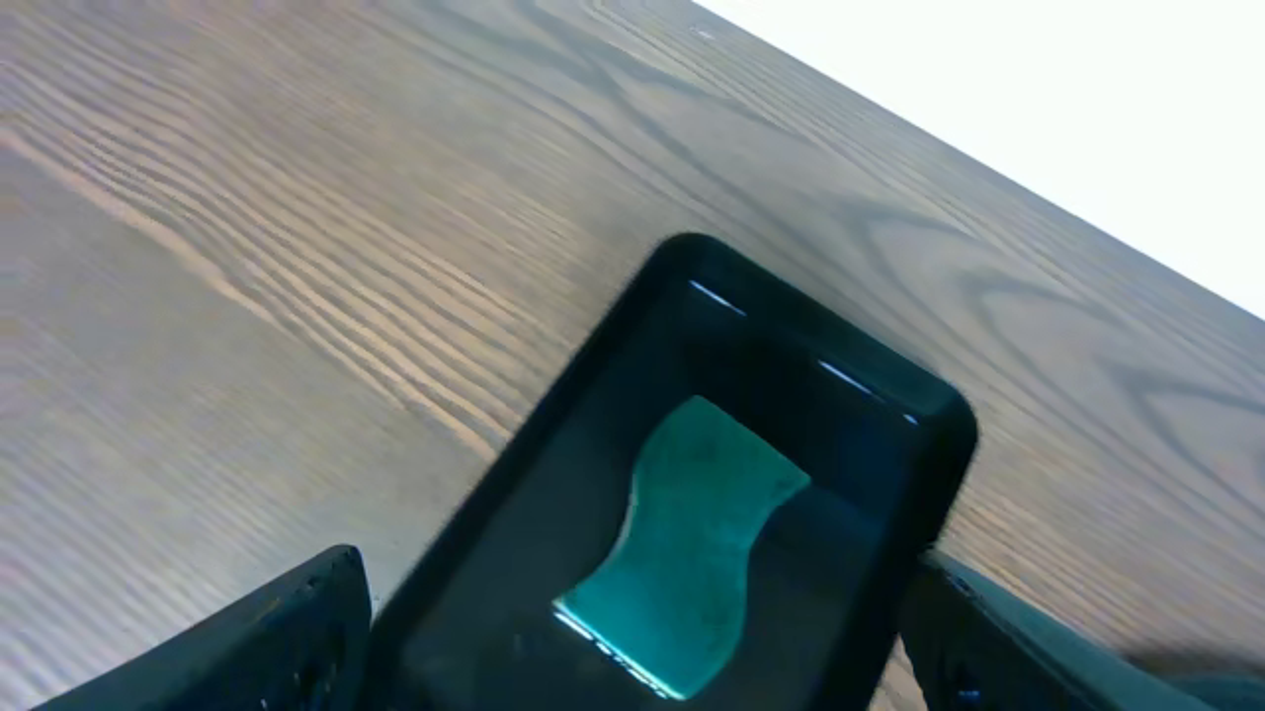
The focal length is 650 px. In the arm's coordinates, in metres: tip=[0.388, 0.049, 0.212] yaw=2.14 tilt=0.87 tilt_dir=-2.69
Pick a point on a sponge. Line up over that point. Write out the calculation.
Sponge: pixel (657, 605)
Going straight down, the gripper lands at: (566, 613)
Offset right in the picture ≈ 0.038 m
Offset up in the picture ≈ 0.004 m
Picture right, in the arm's axes = (cos(yaw), sin(yaw)) = (cos(2.14), sin(2.14)) = (-0.539, 0.842)
Picture up, in the arm's axes = (-sin(yaw), cos(yaw)) = (-0.842, -0.539)
Move = offset right * picture right + offset up * picture up = 0.038 * (-0.539, 0.842) + 0.004 * (-0.842, -0.539) = (-0.024, 0.030) m
Goal = tip + move = (0.388, 0.049) + (-0.024, 0.030) = (0.364, 0.079) m
Length of the move = sqrt((-0.024)^2 + 0.030^2) = 0.038 m
Lined up already (within 0.02 m)? 0.038 >= 0.02, so no
